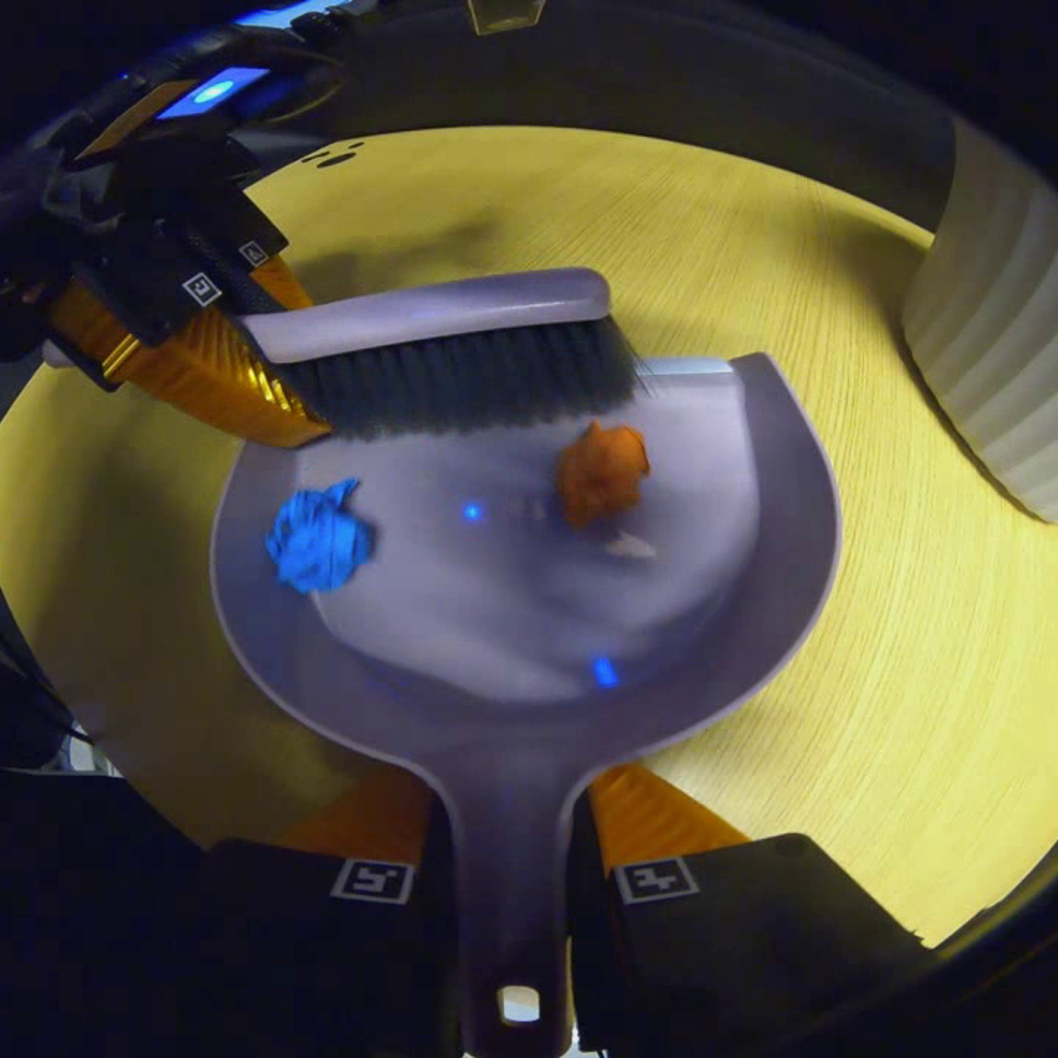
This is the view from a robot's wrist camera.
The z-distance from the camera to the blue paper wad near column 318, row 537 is 160 millimeters.
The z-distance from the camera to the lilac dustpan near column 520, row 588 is 154 millimeters.
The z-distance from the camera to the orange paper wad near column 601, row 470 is 150 millimeters.
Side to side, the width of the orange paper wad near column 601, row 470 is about 33 millimeters.
